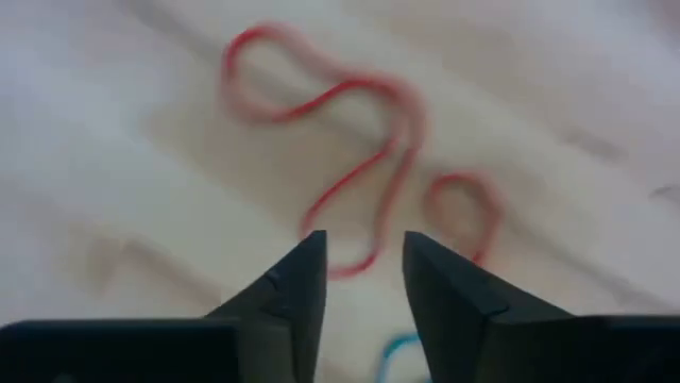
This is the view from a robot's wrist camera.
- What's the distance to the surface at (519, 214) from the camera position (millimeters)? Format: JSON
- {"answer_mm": 141}
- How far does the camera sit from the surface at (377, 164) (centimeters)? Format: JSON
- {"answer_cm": 14.6}
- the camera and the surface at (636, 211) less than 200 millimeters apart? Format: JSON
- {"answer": true}
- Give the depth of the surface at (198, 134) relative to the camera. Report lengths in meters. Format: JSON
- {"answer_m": 0.154}
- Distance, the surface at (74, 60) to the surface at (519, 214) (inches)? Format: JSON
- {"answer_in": 8.2}
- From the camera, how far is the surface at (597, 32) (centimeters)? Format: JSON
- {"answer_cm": 12.6}
